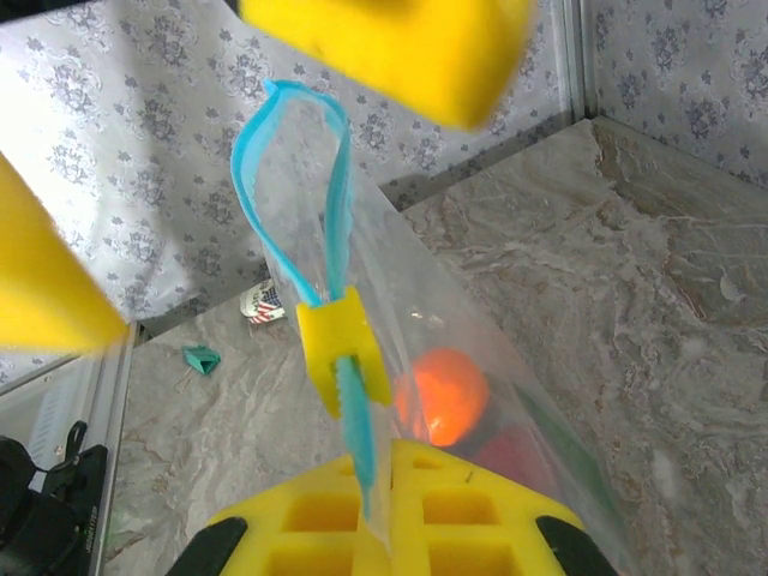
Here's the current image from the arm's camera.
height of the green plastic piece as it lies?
0.015m
